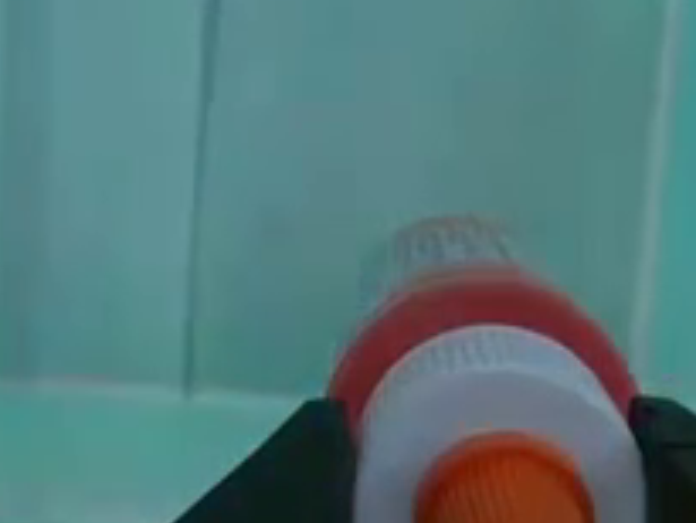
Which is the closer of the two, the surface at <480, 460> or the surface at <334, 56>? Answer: the surface at <480, 460>
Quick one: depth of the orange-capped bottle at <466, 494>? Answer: 9 cm
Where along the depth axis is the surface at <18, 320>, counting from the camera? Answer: 25 cm
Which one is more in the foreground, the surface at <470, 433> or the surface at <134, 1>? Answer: the surface at <470, 433>
